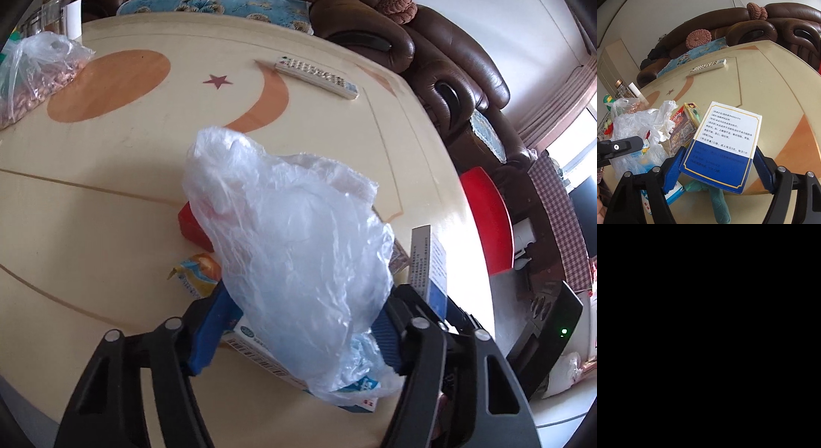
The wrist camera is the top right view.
**Question:** width of the white-and-blue medicine box @ x=725, y=142? I need it in centimetres.
**Answer:** 5.7

**Question:** Give me the direct distance from the green sock-like cloth @ x=718, y=209 to the white-and-blue medicine box @ x=725, y=142. I need it in centimetres.
**Answer:** 7.1

**Question:** Work out how far the patterned box @ x=683, y=129 is from the white bottle @ x=637, y=94. I need it in centimetres.
**Answer:** 76.9

